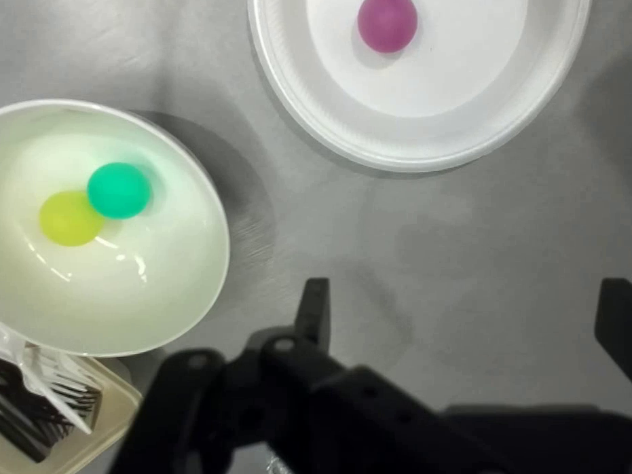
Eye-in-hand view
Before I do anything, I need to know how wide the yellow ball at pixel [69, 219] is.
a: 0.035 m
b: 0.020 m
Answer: a
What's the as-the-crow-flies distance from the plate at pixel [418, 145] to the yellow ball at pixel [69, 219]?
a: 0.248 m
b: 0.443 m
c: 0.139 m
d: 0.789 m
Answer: a
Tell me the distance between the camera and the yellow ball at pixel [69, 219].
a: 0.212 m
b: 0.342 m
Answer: b
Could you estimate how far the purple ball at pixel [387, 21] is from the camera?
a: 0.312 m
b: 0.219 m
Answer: a
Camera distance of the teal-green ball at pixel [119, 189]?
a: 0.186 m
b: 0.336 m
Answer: b
